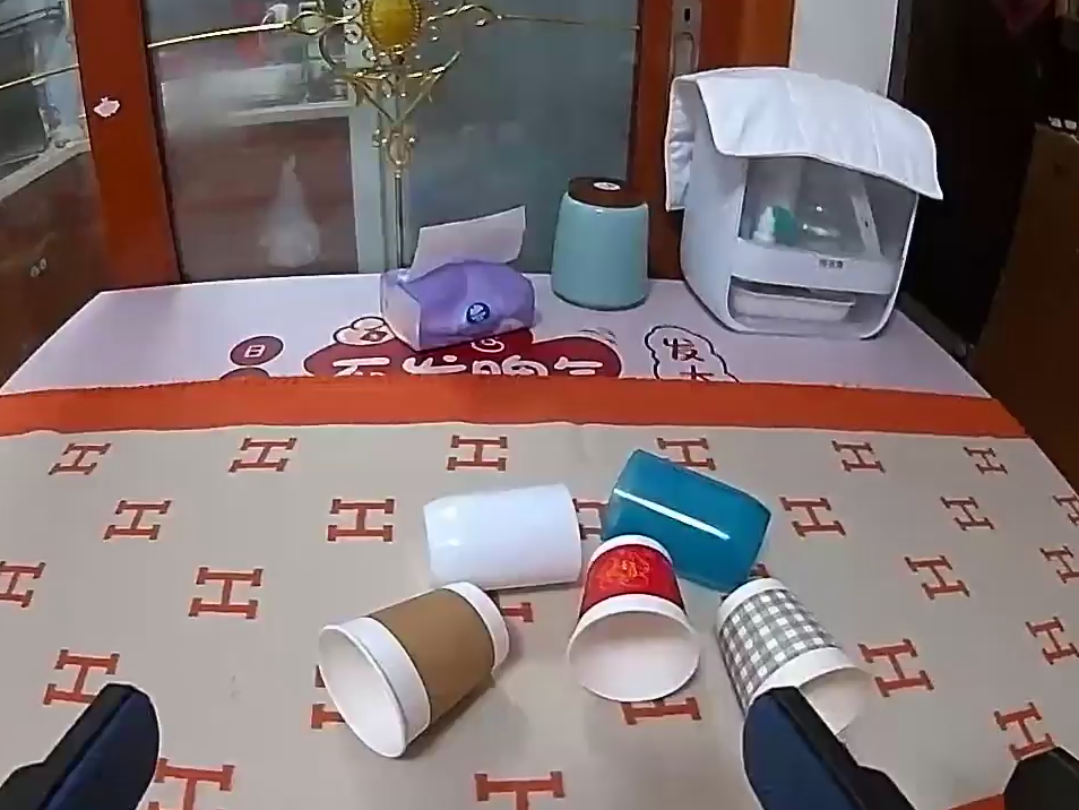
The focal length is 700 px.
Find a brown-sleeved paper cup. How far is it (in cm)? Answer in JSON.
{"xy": [413, 661], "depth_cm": 32.7}
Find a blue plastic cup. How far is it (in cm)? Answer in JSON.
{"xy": [690, 532], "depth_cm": 41.7}
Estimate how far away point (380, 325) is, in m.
0.73
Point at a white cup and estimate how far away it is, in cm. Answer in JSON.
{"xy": [502, 536], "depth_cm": 41.1}
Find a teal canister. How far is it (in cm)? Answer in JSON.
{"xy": [598, 244], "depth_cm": 71.1}
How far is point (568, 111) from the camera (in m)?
0.75
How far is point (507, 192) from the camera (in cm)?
82.9
